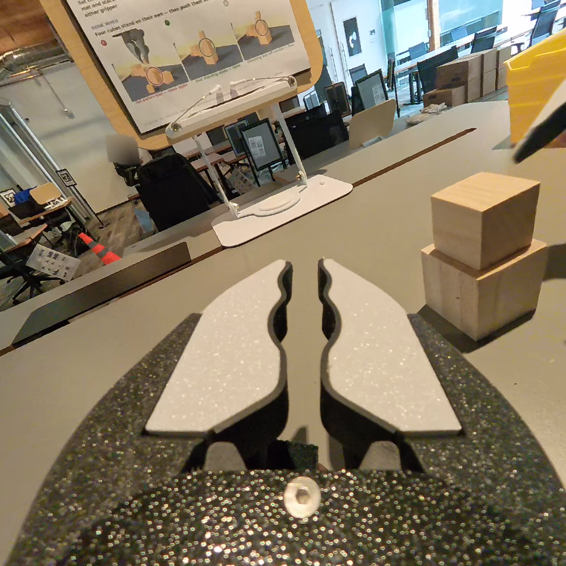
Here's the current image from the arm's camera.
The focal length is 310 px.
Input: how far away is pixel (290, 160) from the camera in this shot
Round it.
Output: Roughly 10 ft from the viewpoint.
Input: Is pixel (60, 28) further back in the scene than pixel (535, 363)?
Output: Yes
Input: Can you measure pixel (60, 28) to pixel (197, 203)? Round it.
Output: The distance is about 8 ft.
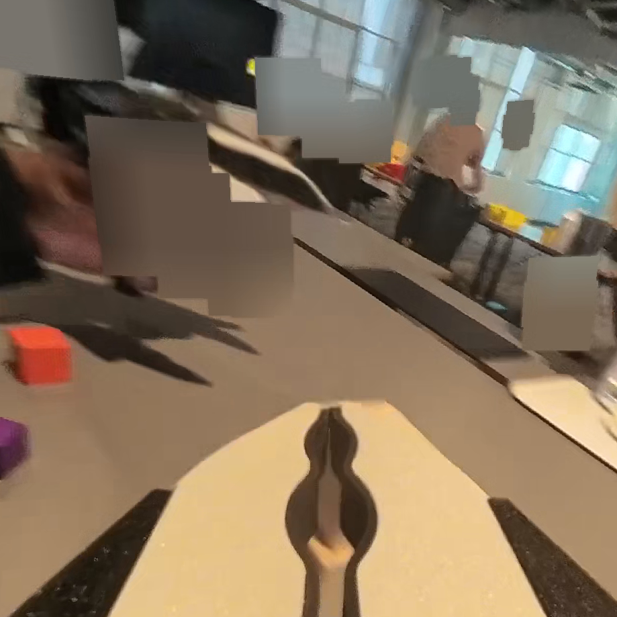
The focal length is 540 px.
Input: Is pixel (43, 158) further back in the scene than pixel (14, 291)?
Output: No
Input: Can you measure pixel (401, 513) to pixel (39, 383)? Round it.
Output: The distance is about 1 ft.
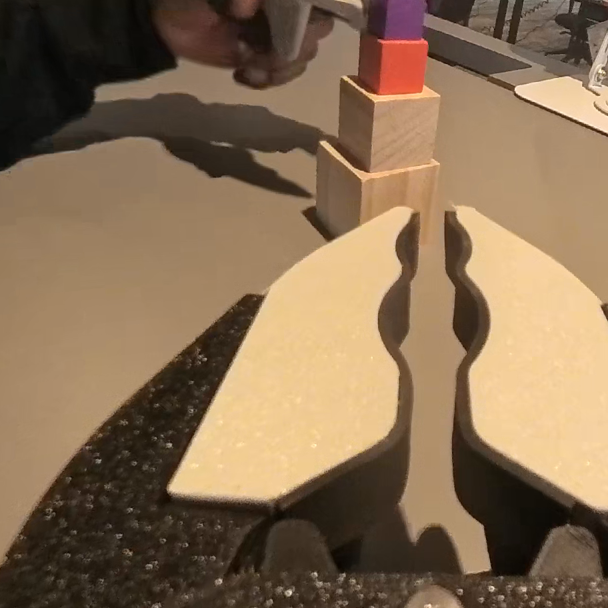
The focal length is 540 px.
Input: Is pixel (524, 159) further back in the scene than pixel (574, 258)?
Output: Yes
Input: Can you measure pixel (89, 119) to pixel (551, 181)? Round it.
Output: The distance is about 1 ft.
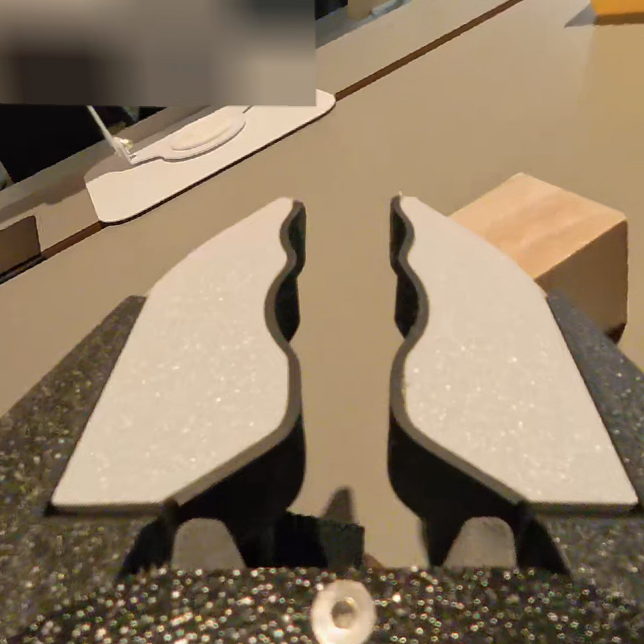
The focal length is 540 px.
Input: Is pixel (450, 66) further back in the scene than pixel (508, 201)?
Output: Yes
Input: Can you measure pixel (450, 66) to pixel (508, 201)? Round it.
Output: The distance is about 1 ft.
